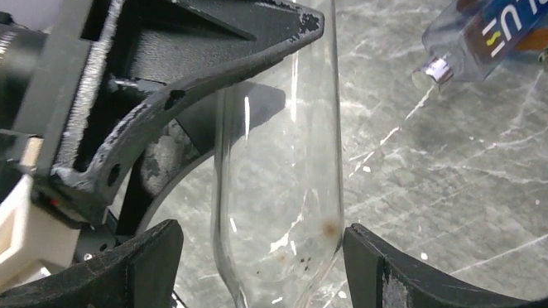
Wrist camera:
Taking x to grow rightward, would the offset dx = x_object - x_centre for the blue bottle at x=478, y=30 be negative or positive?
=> positive
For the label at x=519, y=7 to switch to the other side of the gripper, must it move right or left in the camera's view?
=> left
